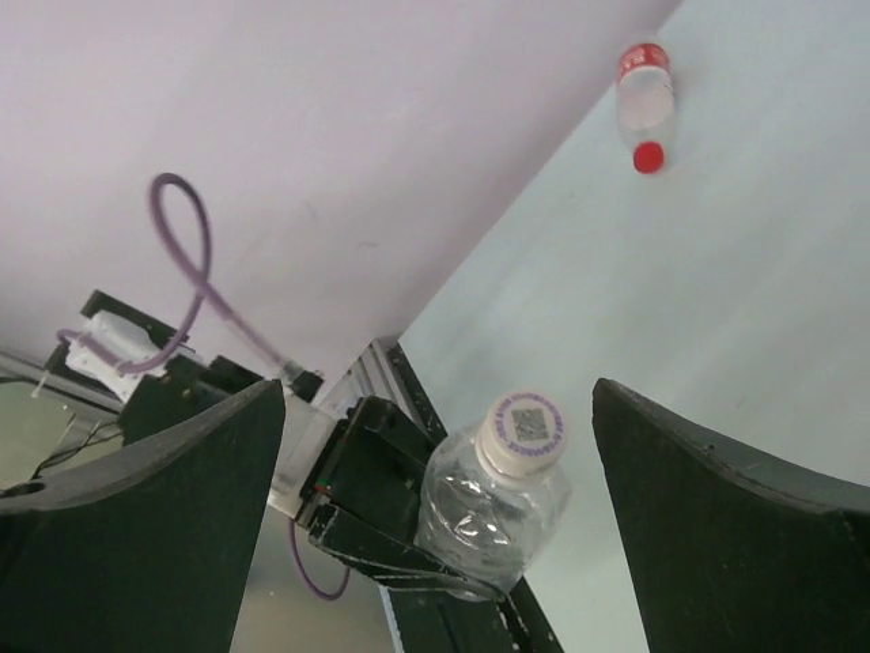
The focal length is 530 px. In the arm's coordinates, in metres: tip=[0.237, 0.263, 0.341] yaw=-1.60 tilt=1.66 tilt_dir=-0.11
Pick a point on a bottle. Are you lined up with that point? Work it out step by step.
Bottle: at (496, 490)
Where the gripper would land if lowered straight down: (815, 645)
Offset right in the image: about -0.033 m
Offset up in the image: about 0.010 m
Image right, in the arm's axes = (cos(yaw), sin(yaw)) = (cos(-1.60), sin(-1.60)) = (-0.029, -1.000)
Image up, in the arm's axes = (-sin(yaw), cos(yaw)) = (1.000, -0.029)
Move = offset right * image right + offset up * image up = -0.033 * (-0.029, -1.000) + 0.010 * (1.000, -0.029) = (0.011, 0.033) m
Target = tip + move = (0.237, 0.263) + (0.011, 0.033) = (0.248, 0.296) m
Distance to move = sqrt(0.011^2 + 0.033^2) = 0.035 m
Lined up (within 0.02 m)? 0.035 >= 0.02, so no
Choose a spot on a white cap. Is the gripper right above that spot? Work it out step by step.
White cap: at (521, 441)
Where the gripper would land if lowered straight down: (815, 645)
Offset right in the image: about -0.008 m
Offset up in the image: about 0.014 m
Image right, in the arm's axes = (cos(yaw), sin(yaw)) = (cos(-1.60), sin(-1.60)) = (-0.029, -1.000)
Image up, in the arm's axes = (-sin(yaw), cos(yaw)) = (1.000, -0.029)
Move = offset right * image right + offset up * image up = -0.008 * (-0.029, -1.000) + 0.014 * (1.000, -0.029) = (0.014, 0.008) m
Target = tip + move = (0.237, 0.263) + (0.014, 0.008) = (0.251, 0.271) m
Distance to move = sqrt(0.014^2 + 0.008^2) = 0.016 m
Lined up (within 0.02 m)? 0.016 < 0.02, so yes
